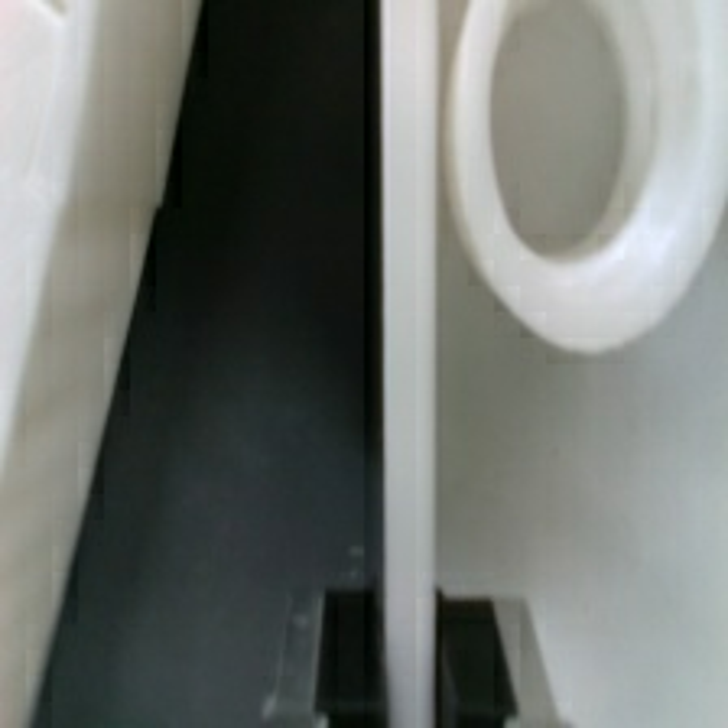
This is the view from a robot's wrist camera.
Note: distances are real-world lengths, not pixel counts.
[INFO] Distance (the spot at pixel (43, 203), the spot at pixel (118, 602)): 6.8 centimeters.
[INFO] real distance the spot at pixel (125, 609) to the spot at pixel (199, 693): 2.2 centimeters.
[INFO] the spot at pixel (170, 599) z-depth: 12.9 centimeters.
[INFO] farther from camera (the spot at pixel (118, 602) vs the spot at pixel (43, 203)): The spot at pixel (118, 602).
